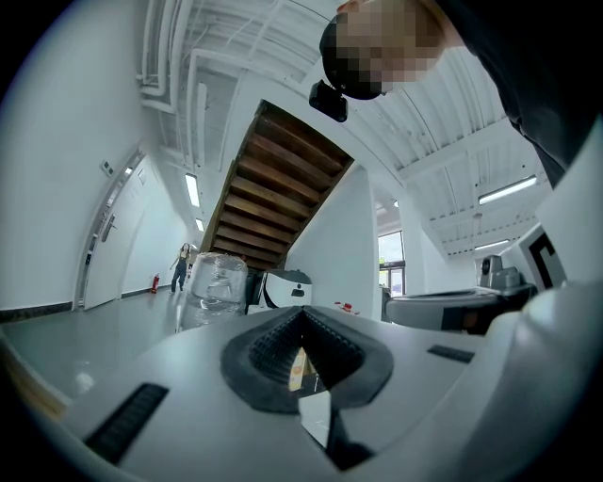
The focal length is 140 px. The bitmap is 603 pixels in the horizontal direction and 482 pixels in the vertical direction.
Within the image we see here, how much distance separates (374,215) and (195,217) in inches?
174.05

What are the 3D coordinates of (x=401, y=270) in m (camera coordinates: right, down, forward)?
(2.752, 0.904, 3.408)

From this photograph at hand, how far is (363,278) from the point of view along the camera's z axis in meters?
1.20

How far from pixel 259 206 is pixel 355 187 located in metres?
1.30

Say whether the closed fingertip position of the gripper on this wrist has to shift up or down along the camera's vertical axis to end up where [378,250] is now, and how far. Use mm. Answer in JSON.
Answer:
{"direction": "down", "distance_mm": 70}

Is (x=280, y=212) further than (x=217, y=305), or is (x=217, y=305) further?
(x=280, y=212)

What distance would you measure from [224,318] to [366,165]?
220.3 cm

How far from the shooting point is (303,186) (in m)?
1.84

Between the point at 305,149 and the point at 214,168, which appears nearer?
the point at 305,149

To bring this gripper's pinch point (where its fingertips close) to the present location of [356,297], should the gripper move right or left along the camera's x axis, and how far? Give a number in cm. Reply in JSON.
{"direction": "right", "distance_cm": 48.7}

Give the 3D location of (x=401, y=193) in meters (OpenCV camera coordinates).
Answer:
(1.483, -0.663, 1.813)

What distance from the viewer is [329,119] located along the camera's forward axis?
109.6 cm

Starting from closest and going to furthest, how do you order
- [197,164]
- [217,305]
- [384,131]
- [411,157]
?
[217,305], [384,131], [411,157], [197,164]

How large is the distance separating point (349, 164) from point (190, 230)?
4506 mm

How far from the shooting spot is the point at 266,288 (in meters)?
1.47

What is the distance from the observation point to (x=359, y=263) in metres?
1.29

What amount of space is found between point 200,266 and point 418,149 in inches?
109.50

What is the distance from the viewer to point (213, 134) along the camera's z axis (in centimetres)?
149.2

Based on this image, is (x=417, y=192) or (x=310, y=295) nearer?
(x=310, y=295)

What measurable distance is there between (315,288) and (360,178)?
4.838 ft

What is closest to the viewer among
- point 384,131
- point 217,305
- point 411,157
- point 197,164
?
point 217,305

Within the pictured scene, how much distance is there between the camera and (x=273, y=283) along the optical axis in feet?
4.77

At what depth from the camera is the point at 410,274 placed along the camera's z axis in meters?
1.56

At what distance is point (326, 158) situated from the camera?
5.173 ft

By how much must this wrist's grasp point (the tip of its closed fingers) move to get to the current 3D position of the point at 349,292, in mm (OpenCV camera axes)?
(439, 463, 1154)

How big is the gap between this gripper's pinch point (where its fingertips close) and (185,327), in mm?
1436

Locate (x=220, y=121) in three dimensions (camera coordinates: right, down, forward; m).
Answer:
(-1.011, -1.455, 1.342)
